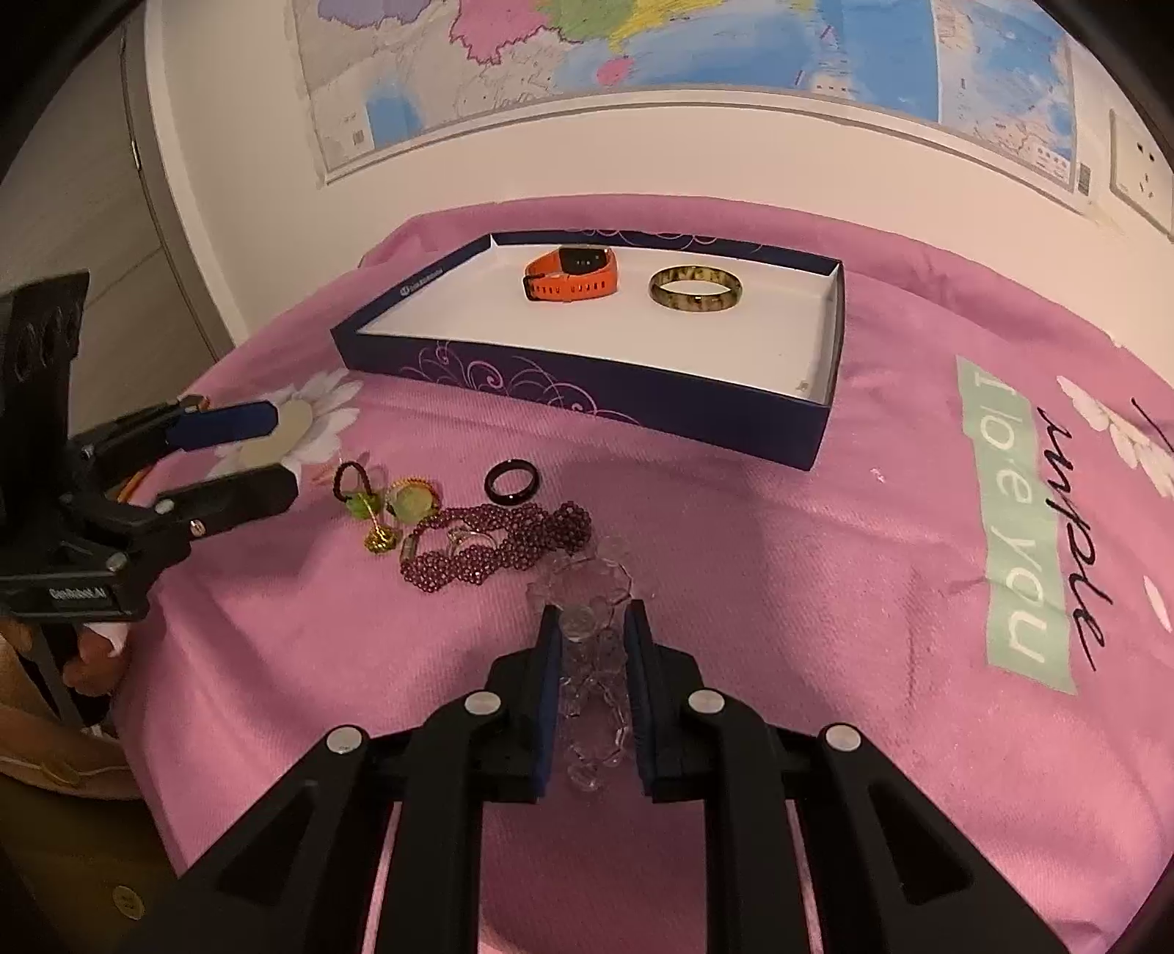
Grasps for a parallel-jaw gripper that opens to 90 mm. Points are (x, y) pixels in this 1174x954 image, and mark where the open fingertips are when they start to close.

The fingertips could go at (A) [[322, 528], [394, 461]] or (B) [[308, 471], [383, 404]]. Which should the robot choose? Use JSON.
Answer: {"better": "A", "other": "misses"}

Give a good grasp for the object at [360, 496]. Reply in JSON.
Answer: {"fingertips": [[326, 522], [387, 465]]}

